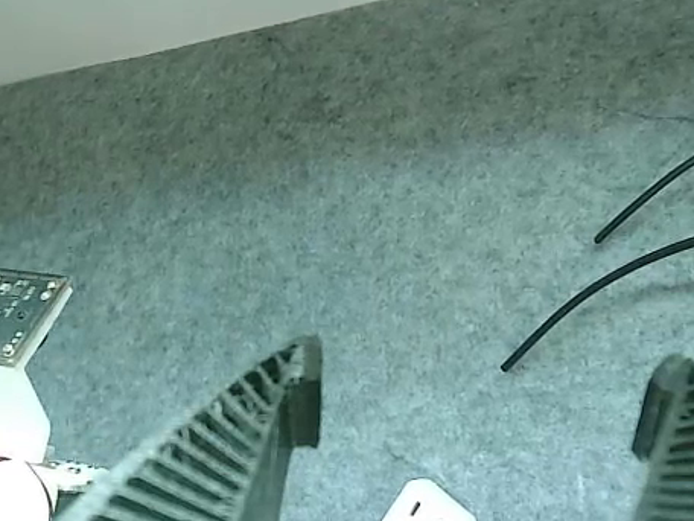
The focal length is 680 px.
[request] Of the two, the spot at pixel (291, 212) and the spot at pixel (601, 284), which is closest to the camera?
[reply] Should be the spot at pixel (601, 284).
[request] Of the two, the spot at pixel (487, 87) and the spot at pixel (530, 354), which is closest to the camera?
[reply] Should be the spot at pixel (530, 354).
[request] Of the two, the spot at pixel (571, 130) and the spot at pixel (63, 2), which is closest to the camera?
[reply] Should be the spot at pixel (571, 130).
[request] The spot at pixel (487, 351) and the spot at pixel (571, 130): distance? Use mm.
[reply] I'd say 111 millimetres.
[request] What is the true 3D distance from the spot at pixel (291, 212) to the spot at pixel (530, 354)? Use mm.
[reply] I get 148 millimetres.
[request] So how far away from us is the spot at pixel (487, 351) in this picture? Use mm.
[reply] I'd estimate 303 millimetres.
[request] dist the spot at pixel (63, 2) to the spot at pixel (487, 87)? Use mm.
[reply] Looks like 256 millimetres.
